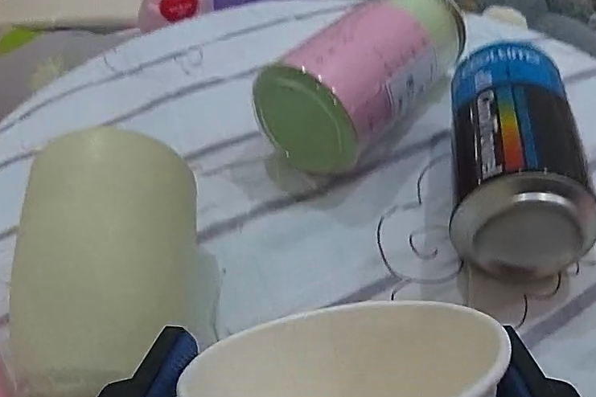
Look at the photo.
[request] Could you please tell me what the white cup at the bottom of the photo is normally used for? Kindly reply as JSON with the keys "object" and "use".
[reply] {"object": "white cup", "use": "holding drinks"}
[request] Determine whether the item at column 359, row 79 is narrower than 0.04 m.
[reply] No.
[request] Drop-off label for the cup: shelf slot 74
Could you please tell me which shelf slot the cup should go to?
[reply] Shelf slot 74
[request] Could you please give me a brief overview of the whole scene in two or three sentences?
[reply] Several rounded containers sit on a white surface with grey stripes and dark curly line drawings. A pale green one is on the left, a pink and green one lies near the top, and a black and blue one with a silver end is on the right. At the bottom, a white cup sits between the dark jaws of a gripper.
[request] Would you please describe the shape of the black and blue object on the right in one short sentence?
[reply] It is shaped like a cylinder.
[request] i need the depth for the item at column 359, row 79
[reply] About 0.229 m.
